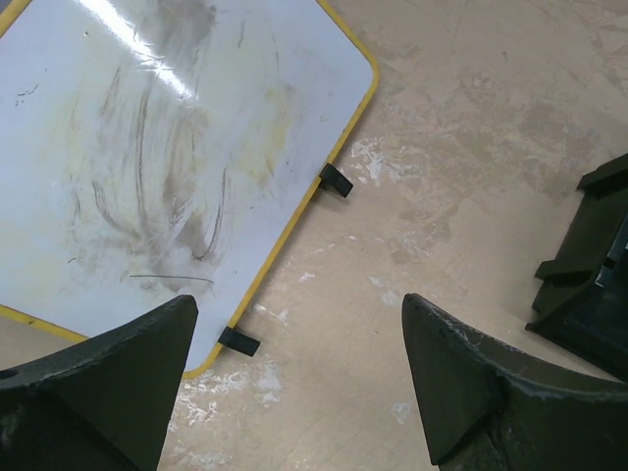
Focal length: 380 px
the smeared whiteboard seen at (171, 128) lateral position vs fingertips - Left by 9 centimetres
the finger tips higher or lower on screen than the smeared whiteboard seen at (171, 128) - Lower
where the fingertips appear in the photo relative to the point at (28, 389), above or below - Above
